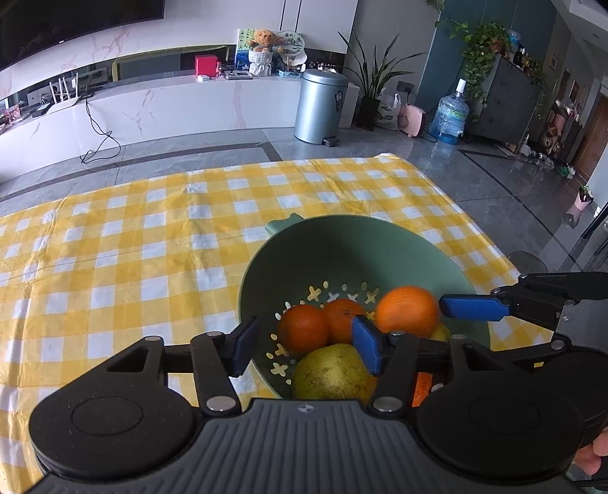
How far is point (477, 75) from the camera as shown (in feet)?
5.905

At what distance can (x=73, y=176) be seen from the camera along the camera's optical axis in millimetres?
1037

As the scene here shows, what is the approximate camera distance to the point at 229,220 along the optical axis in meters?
0.354

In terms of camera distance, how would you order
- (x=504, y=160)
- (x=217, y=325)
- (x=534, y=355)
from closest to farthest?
1. (x=534, y=355)
2. (x=217, y=325)
3. (x=504, y=160)

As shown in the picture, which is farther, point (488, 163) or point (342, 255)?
point (488, 163)

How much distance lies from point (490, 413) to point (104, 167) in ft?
5.141

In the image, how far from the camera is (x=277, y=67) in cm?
147.4

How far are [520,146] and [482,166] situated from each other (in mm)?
1613

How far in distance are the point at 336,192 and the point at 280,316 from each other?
246mm

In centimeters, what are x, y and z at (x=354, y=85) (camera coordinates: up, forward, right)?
(109.5, 159.1, 32.1)

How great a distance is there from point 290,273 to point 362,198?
23.5 centimetres

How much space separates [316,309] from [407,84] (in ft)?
7.902

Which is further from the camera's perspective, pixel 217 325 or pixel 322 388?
pixel 217 325

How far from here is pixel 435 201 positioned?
47.8 centimetres

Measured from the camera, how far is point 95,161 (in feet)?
3.752

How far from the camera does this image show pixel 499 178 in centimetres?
183.0

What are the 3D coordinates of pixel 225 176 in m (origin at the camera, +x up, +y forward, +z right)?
(0.122, 0.423, -0.125)

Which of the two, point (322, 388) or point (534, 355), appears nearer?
point (534, 355)

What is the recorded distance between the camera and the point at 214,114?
1399mm

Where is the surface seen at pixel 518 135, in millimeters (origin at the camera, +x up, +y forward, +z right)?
(1410, 2453, 2543)

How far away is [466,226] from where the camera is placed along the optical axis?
44.3 cm

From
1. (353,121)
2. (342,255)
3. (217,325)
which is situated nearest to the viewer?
(217,325)

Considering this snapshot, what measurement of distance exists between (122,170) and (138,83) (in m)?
0.611
